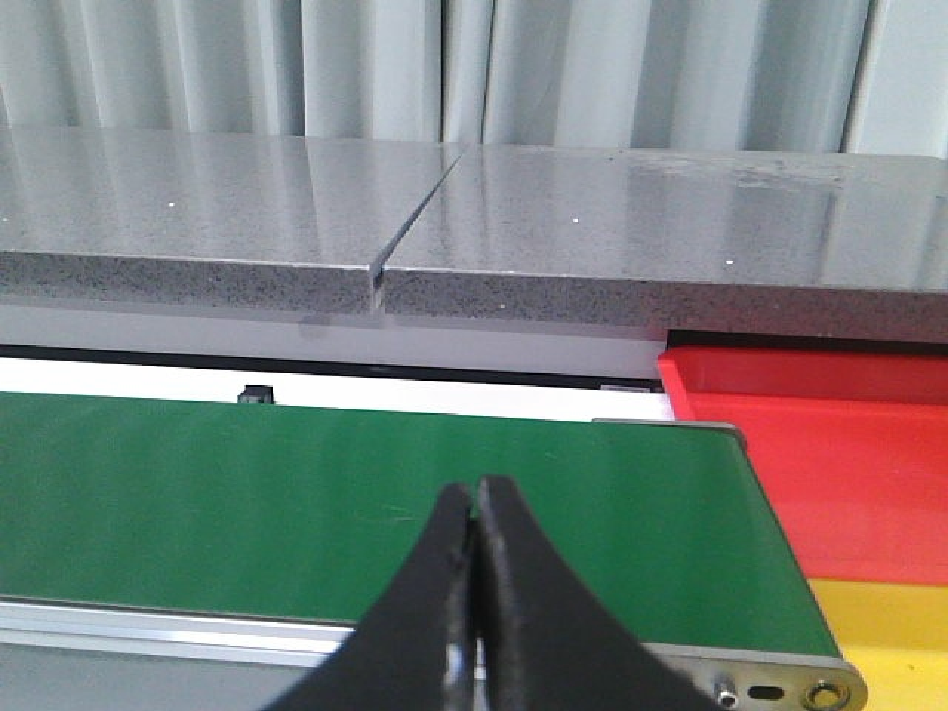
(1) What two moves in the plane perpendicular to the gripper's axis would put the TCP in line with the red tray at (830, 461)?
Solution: Move 234 mm right and 177 mm down.
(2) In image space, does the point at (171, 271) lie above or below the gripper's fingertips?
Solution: The point at (171, 271) appears above the gripper's fingertips in the photo.
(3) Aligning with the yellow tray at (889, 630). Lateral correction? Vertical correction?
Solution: Shift 188 mm right and 172 mm down.
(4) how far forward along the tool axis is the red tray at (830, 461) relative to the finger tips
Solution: The red tray at (830, 461) is 333 mm ahead.
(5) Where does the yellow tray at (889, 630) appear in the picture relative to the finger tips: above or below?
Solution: In the picture, the yellow tray at (889, 630) is below the finger tips.
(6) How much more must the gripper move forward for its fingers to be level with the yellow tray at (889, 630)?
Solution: That'd be 172 mm.
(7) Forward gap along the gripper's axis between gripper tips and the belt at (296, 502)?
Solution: The belt at (296, 502) is 177 mm ahead.
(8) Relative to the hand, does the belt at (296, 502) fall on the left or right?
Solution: Left, as far as I can tell.
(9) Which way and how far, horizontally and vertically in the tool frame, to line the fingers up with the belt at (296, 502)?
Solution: Move the gripper 80 mm left and 110 mm down.
